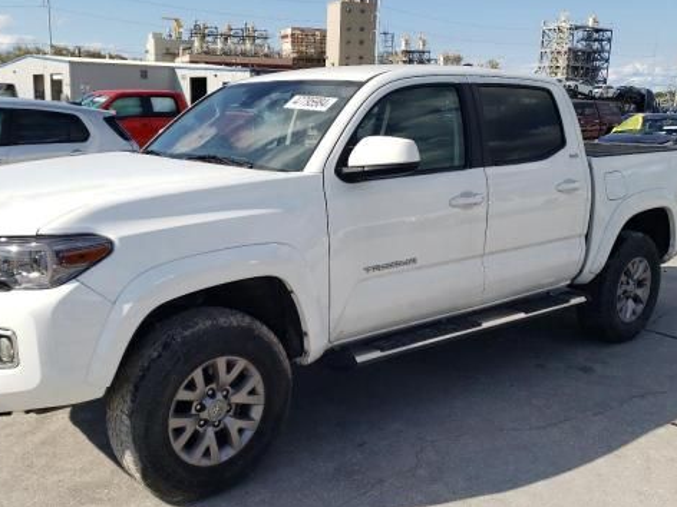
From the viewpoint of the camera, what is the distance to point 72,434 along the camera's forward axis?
11.8ft

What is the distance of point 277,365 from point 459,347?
2360 mm

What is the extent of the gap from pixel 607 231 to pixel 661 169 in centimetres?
87

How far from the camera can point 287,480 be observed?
330 cm

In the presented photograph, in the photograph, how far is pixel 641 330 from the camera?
560 centimetres

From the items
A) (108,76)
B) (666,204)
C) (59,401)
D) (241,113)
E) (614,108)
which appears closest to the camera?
(59,401)

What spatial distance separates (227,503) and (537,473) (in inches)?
59.0

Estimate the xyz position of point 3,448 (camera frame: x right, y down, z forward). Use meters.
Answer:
(-1.69, 0.99, 3.44)

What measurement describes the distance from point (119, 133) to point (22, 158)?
4.10ft

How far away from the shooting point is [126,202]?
278cm

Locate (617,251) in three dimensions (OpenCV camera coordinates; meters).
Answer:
(1.99, -0.01, 5.12)

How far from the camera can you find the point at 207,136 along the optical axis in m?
3.97

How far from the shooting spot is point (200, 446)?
9.91 feet

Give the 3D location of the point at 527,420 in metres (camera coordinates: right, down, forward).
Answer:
(1.07, 0.95, 4.04)

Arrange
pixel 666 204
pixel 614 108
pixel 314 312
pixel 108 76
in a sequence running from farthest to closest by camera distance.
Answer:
pixel 108 76 → pixel 614 108 → pixel 666 204 → pixel 314 312

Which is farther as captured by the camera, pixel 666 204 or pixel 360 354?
pixel 666 204

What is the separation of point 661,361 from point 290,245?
10.6ft

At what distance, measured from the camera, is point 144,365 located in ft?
9.19

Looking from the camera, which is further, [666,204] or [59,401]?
[666,204]

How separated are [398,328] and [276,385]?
855 millimetres

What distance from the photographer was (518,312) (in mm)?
4358

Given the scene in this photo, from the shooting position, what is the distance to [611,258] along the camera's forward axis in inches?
200

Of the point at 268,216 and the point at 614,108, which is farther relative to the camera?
the point at 614,108
